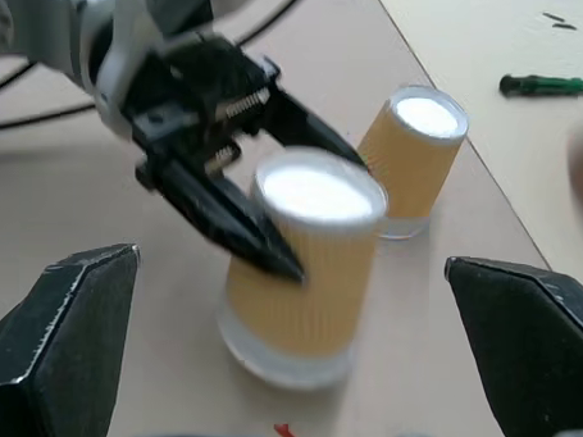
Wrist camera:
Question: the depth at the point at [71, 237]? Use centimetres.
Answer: The camera is 28.5 cm from the point at [71, 237].

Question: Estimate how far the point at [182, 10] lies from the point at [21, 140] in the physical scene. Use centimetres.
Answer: roughly 19.9 cm

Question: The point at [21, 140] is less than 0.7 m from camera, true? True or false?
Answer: true

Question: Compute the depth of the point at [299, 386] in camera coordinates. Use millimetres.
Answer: The depth is 244 mm.

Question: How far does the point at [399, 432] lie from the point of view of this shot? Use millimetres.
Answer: 257 mm from the camera.

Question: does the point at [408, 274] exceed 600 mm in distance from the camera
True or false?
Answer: false

